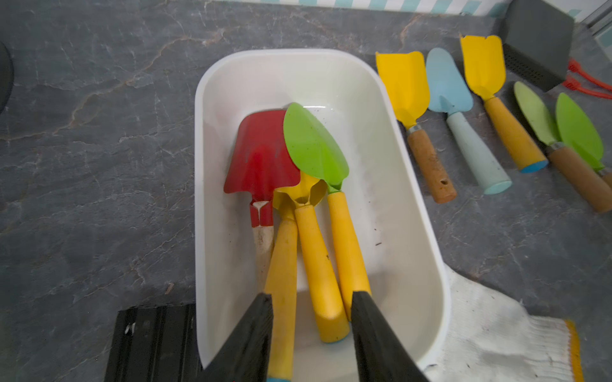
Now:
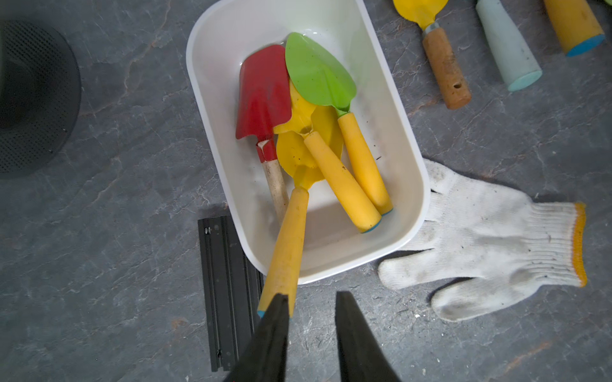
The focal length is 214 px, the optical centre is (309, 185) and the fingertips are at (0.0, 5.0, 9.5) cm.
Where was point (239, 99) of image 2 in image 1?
[234, 152]
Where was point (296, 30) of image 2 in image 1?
[298, 101]
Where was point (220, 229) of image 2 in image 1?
[151, 328]
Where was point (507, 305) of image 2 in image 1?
out of view
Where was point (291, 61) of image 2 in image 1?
[288, 128]
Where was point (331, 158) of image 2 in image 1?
[318, 238]
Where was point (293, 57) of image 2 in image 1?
[291, 125]
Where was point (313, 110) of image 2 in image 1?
[313, 180]
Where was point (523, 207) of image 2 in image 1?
[521, 319]
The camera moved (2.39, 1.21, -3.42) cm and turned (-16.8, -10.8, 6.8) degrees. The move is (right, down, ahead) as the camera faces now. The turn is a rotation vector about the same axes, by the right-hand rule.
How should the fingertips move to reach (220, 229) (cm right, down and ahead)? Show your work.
Match in image 1: (151, 328)
Lens distortion: small, but non-square pixels can throw off triangulation
Estimated depth ≈ 22.9 cm
Right of the camera ≈ -9.5 cm
Down from the camera ≈ 4.5 cm
Offset = (right, down, depth) - fingertips = (-9.5, 4.5, 22.9) - (0.0, 5.0, 9.5) = (-9.5, -0.5, 13.4) cm
Between the fingers? no
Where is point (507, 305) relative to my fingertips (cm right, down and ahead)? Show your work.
Match in image 1: out of view, so can't triangulate
Estimated depth ≈ 21.0 cm
Right of the camera ≈ 19.5 cm
Down from the camera ≈ 11.1 cm
Offset = (right, down, depth) - fingertips = (19.5, 11.1, 21.0) - (0.0, 5.0, 9.5) = (19.5, 6.1, 11.5) cm
Between the fingers? no
